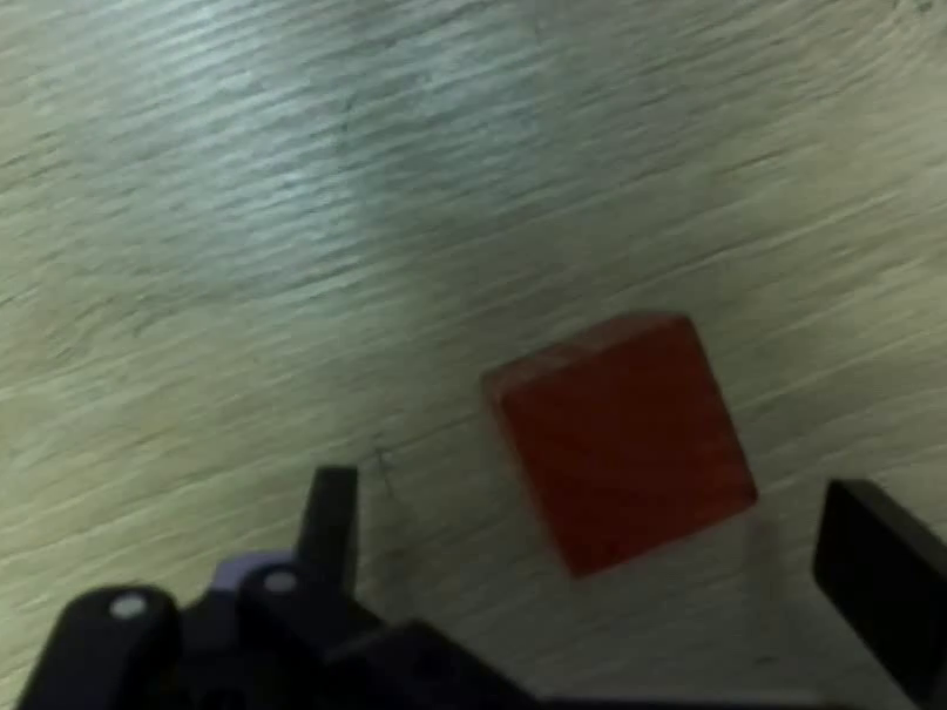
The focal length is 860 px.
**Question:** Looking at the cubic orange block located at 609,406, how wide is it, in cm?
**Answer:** Around 4 cm.

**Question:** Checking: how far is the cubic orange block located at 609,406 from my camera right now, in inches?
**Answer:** Around 7 in.

